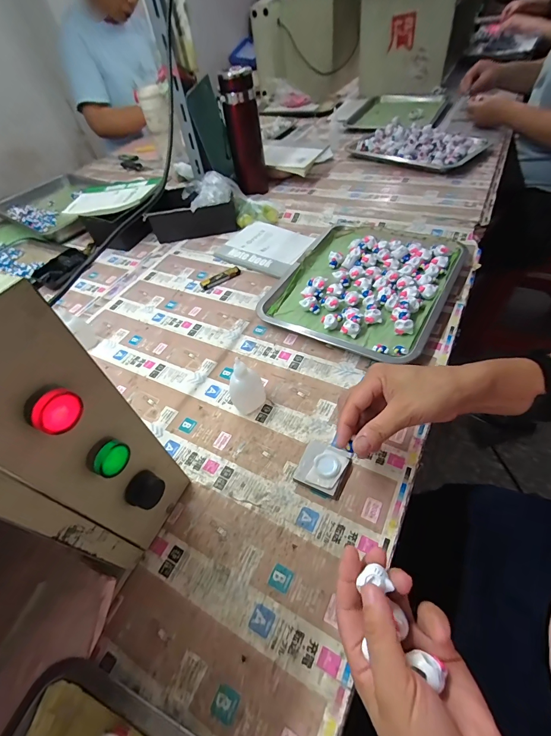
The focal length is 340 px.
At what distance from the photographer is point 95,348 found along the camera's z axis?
56.8cm

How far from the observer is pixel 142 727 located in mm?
253

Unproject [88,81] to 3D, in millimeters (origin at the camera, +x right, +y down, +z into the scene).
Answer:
(-600, -915, 1081)

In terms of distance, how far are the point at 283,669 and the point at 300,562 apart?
0.08 m

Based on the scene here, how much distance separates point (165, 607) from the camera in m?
0.31

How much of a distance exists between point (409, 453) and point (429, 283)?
0.28 m

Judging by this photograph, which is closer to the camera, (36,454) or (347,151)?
(36,454)

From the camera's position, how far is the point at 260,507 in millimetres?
364

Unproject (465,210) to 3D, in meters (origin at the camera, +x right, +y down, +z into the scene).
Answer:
(0.349, -0.289, 0.618)

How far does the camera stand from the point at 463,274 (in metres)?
0.56

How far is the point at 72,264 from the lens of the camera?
27.79 inches

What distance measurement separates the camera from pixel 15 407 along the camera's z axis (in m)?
0.20

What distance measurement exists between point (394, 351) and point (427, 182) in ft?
1.47

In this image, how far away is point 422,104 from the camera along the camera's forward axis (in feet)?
3.09

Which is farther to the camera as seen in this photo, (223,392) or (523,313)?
(523,313)

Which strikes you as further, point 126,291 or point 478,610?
point 126,291

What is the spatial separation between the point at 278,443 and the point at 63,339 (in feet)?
0.88

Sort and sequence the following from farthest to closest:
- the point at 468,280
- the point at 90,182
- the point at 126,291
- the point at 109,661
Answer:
1. the point at 90,182
2. the point at 126,291
3. the point at 468,280
4. the point at 109,661

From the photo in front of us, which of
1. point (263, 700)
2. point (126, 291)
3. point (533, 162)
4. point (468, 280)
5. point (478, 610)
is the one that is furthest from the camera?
point (533, 162)

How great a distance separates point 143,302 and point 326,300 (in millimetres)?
342

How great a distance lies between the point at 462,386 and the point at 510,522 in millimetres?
242

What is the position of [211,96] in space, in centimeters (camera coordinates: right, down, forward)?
(-12.6, -53.4, 66.5)

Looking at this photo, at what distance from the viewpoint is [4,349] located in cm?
18.4
